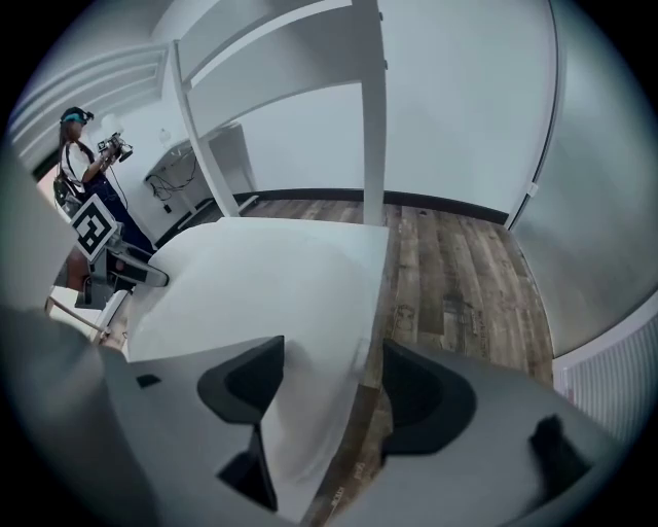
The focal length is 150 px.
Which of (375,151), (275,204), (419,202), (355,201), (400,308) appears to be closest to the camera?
(375,151)

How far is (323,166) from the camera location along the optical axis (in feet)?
3.499

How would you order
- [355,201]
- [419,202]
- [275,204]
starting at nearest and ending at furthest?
[419,202]
[355,201]
[275,204]

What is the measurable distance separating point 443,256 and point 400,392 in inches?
33.47

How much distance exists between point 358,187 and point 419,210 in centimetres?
48.8

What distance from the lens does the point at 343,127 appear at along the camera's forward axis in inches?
31.78

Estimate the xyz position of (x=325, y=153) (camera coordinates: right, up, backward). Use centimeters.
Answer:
(-3.8, 78.2, -98.6)

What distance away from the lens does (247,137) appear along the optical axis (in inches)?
39.97

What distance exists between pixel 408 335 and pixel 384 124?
0.604m

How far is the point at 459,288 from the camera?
578 mm

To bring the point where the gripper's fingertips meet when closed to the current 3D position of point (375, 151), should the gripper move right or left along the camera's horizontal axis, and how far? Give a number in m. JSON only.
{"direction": "right", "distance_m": 0.059}

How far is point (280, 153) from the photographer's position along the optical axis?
3.546 ft

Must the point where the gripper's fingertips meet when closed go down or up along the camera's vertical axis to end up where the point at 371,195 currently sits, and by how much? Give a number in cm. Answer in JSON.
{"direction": "up", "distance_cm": 14.3}

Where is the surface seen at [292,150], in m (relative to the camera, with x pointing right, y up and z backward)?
(-0.295, 0.865, -1.034)

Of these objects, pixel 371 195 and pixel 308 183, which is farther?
pixel 308 183

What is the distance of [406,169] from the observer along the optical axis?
881mm

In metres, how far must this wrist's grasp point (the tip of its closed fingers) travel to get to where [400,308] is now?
0.566

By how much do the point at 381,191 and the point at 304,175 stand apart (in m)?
1.201

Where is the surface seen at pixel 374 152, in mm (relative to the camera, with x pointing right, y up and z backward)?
(51, 127, -154)

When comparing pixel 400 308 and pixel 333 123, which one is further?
pixel 333 123

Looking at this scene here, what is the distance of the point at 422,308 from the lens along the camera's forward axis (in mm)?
560

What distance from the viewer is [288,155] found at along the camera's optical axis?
1.076m

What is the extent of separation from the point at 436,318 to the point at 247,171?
6.010 ft

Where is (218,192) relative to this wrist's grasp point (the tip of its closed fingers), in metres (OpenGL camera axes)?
(-0.244, 0.208, -0.180)

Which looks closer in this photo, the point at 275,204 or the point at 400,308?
the point at 400,308

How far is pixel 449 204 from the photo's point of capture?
908mm

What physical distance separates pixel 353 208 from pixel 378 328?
0.881m
